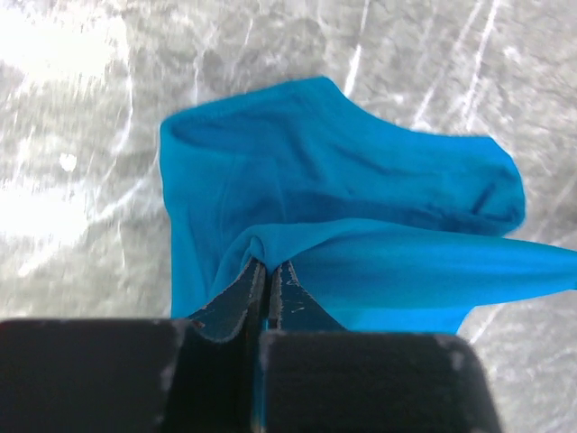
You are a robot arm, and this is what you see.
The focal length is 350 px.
Camera distance of the spot at pixel <145, 233>, in inches? Just the number.
7.9
Report the depth value at the spot at pixel <60, 314>. (in inches) Just the number.
7.9
Distance of the spot at pixel <88, 213> from the lens, in inches? Just the number.
7.4
Is the distance from the camera to the spot at pixel <383, 13> greater than the distance to the spot at pixel <38, 196>?
yes
Does the spot at pixel <443, 256> lie beyond 20 inches of the camera?
no
